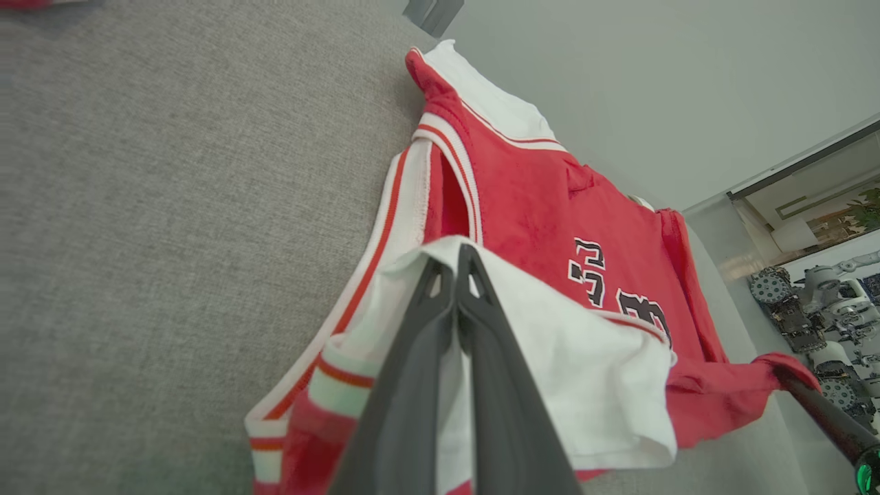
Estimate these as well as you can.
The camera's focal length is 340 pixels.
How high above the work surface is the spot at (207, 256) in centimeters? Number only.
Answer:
0.0
